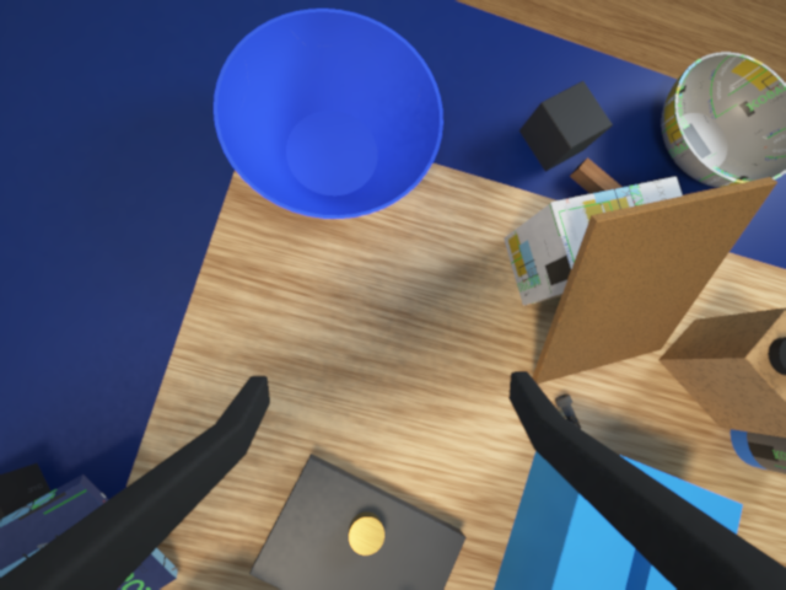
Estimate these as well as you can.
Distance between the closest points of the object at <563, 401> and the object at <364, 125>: 19cm
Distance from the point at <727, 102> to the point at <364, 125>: 33cm
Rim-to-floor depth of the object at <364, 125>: 6cm
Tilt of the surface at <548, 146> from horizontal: 90 degrees
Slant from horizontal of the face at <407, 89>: 60 degrees
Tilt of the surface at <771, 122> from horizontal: 64 degrees
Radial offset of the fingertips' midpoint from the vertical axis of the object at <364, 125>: 18cm
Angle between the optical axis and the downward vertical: 12 degrees
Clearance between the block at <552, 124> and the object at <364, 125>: 9cm
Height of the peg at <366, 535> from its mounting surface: 1cm
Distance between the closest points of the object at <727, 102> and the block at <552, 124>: 6cm
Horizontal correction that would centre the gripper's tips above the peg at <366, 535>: 10cm
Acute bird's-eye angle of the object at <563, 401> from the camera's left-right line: 66 degrees
